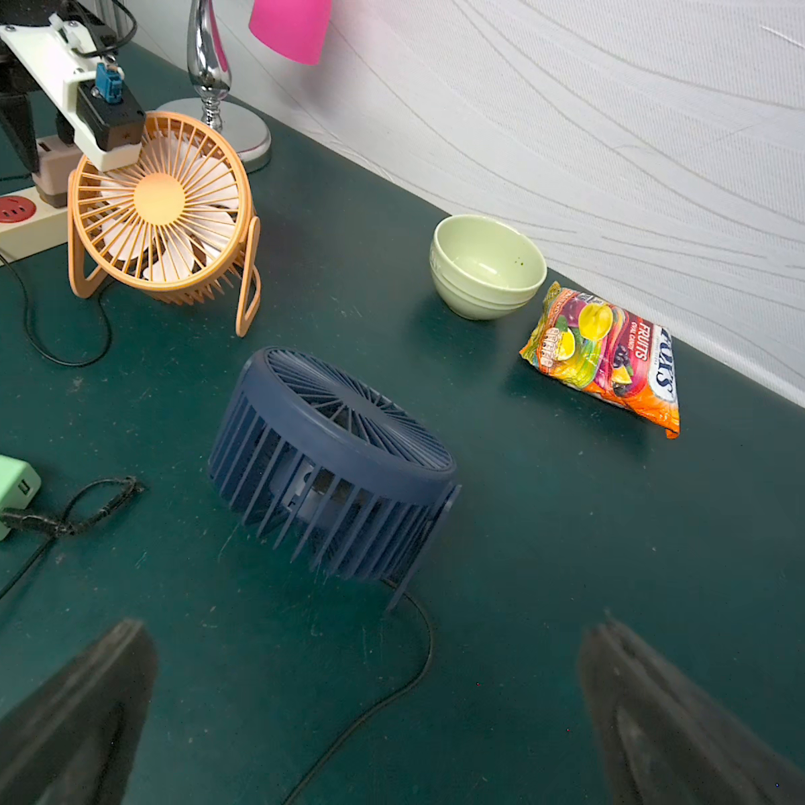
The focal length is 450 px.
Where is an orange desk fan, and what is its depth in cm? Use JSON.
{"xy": [164, 222], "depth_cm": 35.3}
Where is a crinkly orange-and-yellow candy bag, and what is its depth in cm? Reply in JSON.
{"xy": [597, 347], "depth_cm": 43.0}
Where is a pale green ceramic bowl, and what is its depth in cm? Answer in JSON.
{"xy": [486, 261], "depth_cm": 49.9}
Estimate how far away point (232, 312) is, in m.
0.42
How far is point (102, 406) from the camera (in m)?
0.34
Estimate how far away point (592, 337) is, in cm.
43.4
